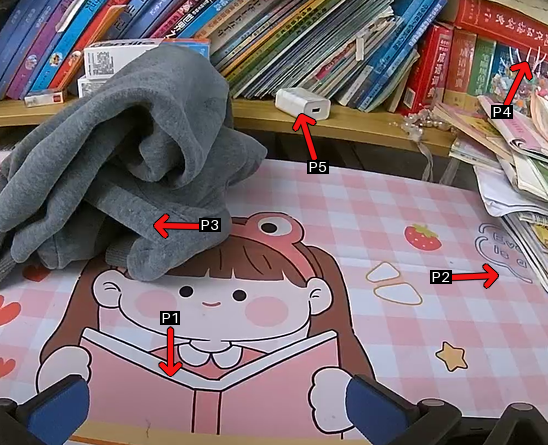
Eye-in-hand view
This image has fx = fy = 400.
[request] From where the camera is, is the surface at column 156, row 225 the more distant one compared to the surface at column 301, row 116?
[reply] No.
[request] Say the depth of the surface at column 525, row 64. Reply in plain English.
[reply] The surface at column 525, row 64 is at a depth of 17.8 inches.
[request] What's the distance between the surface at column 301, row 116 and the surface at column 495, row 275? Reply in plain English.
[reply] The distance of the surface at column 301, row 116 from the surface at column 495, row 275 is about 10.6 inches.
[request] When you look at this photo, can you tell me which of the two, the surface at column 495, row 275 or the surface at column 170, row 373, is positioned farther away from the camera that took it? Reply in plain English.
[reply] Of the surface at column 495, row 275 and the surface at column 170, row 373, the one farther from the camera is the surface at column 495, row 275.
